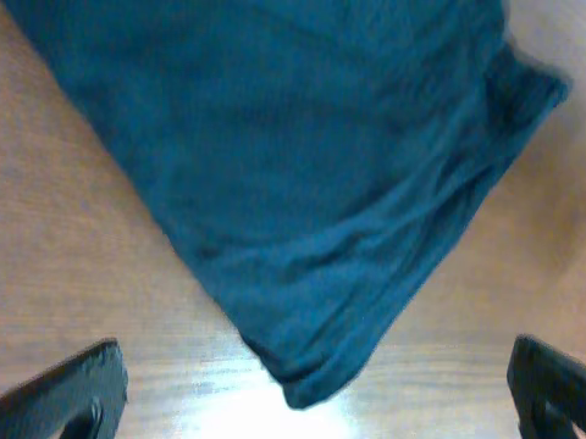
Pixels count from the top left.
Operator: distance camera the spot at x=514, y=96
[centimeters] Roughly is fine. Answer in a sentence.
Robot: It's roughly 30 centimeters from the lens.
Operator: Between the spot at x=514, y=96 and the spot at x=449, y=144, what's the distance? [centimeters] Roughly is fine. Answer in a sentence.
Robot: They're about 8 centimeters apart.
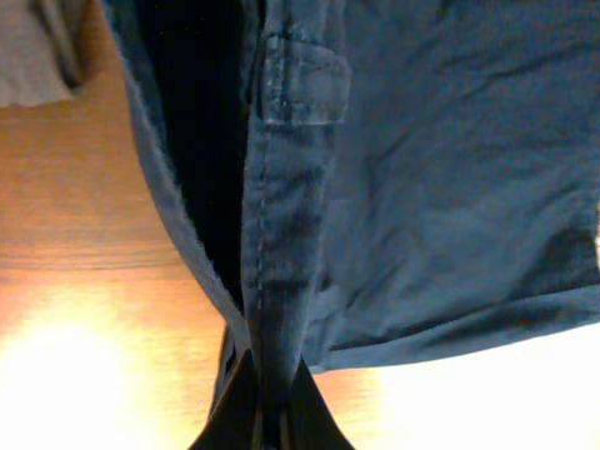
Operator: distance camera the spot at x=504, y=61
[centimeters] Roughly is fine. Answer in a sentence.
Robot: It's roughly 32 centimeters from the lens.
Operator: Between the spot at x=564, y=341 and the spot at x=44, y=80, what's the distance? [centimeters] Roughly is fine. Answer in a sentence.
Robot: They're about 49 centimeters apart.
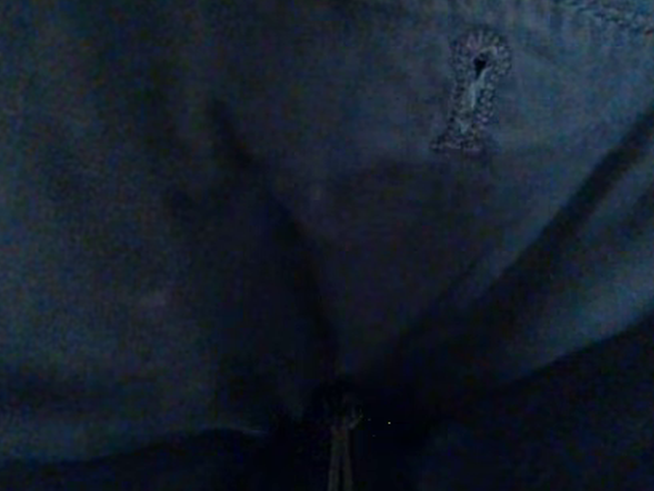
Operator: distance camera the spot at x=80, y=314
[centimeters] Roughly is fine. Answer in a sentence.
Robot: It's roughly 13 centimeters from the lens.
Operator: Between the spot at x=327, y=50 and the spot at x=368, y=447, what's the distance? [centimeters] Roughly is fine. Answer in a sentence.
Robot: They're about 9 centimeters apart.
